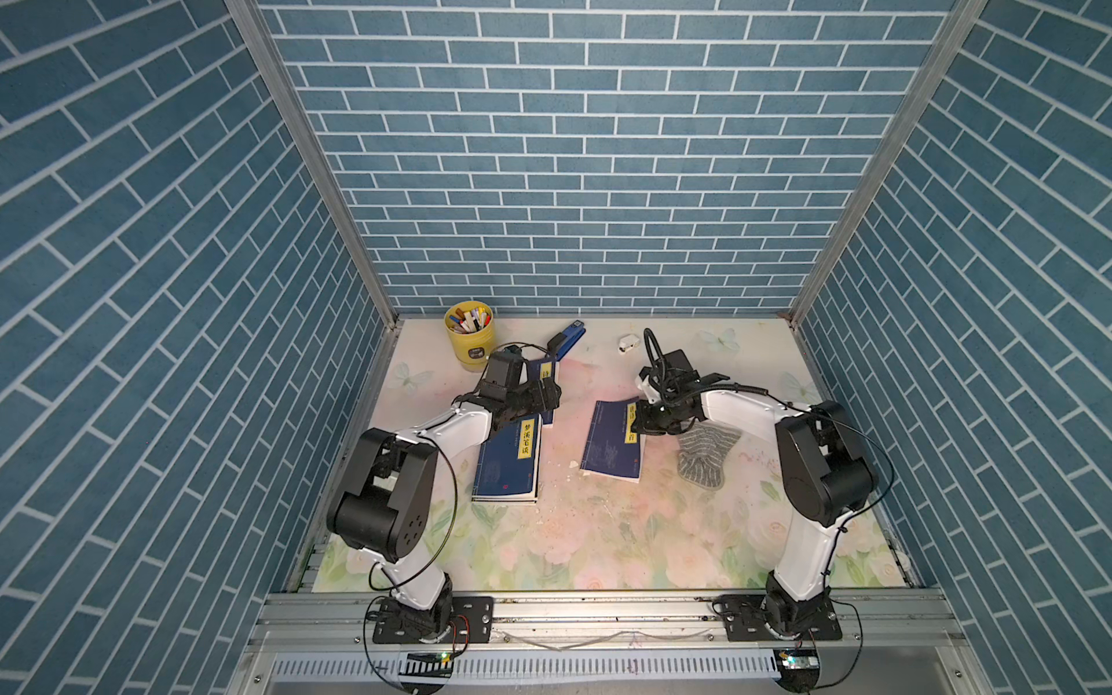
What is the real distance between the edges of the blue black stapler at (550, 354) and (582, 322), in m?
0.14
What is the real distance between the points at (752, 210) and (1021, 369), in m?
0.58
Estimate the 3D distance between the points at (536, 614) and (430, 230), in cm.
87.1
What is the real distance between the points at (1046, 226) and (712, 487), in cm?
67.2
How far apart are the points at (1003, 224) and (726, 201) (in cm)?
48.4
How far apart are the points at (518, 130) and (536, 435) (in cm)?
63.7
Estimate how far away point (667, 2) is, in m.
0.71
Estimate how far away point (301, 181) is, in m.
0.88
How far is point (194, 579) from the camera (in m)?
0.63
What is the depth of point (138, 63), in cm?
54.0
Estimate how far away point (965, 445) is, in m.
0.73
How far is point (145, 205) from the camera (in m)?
0.55
